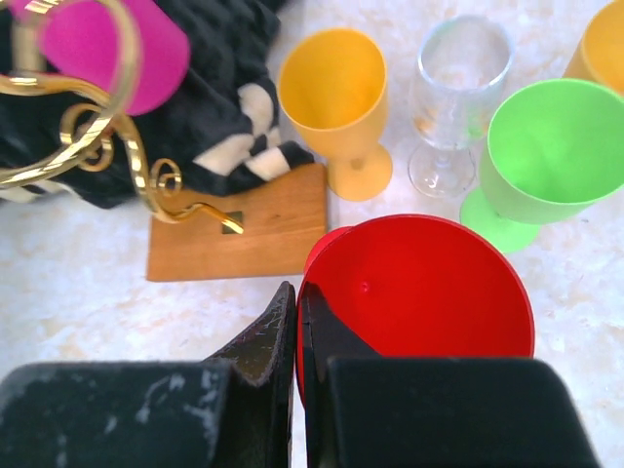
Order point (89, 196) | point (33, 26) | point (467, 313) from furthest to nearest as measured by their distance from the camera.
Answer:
point (89, 196)
point (33, 26)
point (467, 313)

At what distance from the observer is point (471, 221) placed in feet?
1.262

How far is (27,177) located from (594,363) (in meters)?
0.432

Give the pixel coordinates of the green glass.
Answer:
(557,136)

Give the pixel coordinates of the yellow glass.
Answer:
[337,88]

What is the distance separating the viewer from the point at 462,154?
0.405 m

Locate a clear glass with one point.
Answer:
[459,88]

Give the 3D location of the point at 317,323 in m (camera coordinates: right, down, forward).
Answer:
(0.001, 0.022, 0.099)

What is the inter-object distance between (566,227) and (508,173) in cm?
10.3

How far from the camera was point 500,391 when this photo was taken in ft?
0.107

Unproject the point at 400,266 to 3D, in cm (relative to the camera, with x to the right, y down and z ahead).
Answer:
(3.7, 1.2, 16.0)

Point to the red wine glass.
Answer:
[418, 289]

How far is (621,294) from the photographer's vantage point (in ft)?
1.119

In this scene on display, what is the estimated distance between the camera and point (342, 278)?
160mm

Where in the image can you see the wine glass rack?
[137,163]

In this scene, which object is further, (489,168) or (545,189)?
(545,189)

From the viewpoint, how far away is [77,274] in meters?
0.484

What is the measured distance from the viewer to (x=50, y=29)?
0.729ft

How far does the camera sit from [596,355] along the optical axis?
33.4 cm

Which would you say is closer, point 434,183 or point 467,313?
point 467,313

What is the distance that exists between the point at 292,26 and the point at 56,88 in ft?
1.227

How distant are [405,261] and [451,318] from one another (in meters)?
0.029
